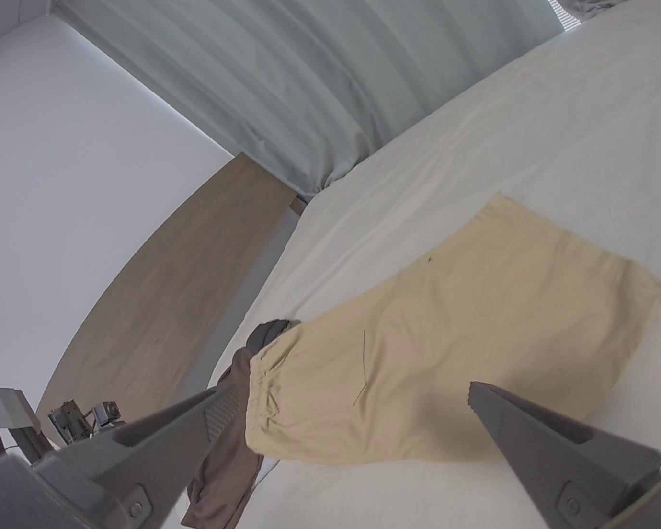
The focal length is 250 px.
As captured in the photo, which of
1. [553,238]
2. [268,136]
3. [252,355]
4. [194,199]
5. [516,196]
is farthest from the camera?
[268,136]

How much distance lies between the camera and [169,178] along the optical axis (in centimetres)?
102.2

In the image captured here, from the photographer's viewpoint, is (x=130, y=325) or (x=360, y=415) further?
(x=130, y=325)

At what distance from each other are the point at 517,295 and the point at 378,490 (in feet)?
0.792

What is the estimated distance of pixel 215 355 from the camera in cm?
86.4

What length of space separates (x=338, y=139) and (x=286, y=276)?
682 millimetres

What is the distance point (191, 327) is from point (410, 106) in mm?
1212

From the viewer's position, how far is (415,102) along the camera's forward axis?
856 millimetres

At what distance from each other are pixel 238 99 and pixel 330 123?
1.593 ft

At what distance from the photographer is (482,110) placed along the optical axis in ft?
1.675

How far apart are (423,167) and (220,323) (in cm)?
88.0

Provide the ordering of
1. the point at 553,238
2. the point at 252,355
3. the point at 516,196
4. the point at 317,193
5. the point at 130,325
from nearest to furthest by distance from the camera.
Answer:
the point at 553,238
the point at 516,196
the point at 252,355
the point at 130,325
the point at 317,193

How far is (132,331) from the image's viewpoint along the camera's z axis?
72.1cm

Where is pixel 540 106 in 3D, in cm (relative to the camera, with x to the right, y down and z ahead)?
(40.3, -31.3, 33.1)

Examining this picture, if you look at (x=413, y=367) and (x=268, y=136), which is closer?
(x=413, y=367)

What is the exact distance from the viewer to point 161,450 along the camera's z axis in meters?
0.048

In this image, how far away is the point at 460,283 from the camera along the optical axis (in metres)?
0.274

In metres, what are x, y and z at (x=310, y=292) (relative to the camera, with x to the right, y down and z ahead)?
(-0.049, 0.067, 0.592)

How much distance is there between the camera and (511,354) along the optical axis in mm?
171

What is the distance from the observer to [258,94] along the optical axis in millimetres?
1007

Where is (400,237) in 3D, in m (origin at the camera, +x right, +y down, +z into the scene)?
(0.129, -0.050, 0.444)

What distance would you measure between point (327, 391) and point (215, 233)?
940mm

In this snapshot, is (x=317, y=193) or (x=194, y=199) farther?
(x=317, y=193)
